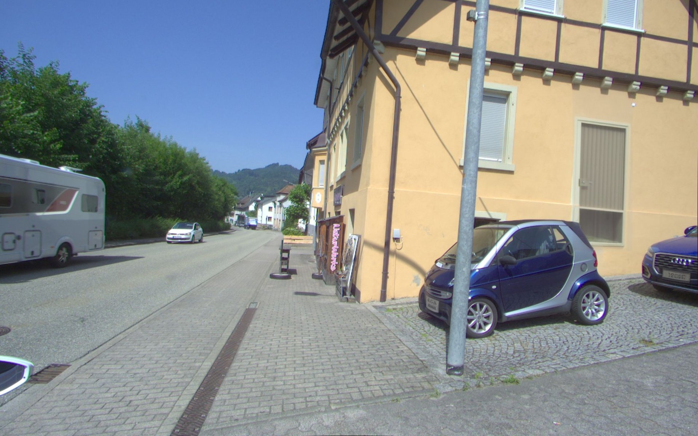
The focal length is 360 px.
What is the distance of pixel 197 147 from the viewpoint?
41.0 meters

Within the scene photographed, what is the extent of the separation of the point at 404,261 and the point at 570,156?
179 inches

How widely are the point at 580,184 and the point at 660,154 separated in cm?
229

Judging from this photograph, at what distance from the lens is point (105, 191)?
12.5 metres

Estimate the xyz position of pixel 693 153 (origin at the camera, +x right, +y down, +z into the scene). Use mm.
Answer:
(8416, -1676, 8725)

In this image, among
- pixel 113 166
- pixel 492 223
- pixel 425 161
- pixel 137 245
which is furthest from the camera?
pixel 113 166

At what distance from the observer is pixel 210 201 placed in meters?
45.5

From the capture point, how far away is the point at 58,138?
18.1m

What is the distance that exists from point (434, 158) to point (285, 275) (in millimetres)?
5542

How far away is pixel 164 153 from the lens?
3808 cm

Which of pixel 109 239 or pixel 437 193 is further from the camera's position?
pixel 109 239

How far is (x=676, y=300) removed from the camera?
6.38 meters

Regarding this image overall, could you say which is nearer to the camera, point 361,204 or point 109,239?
point 361,204

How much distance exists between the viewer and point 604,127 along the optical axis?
8.28 meters

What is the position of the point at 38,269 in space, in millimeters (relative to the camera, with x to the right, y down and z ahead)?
(-8342, 1158, 9572)

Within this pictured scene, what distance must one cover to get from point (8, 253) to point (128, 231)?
16.6m

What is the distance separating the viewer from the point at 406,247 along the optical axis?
7575 millimetres

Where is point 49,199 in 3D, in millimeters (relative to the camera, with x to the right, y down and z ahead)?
(-8303, -674, 9882)

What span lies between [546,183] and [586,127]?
154 cm

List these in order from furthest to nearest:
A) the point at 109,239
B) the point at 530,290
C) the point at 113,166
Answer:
the point at 113,166, the point at 109,239, the point at 530,290

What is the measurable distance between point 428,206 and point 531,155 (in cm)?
270

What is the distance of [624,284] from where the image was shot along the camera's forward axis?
771 centimetres

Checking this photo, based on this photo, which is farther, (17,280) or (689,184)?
(689,184)
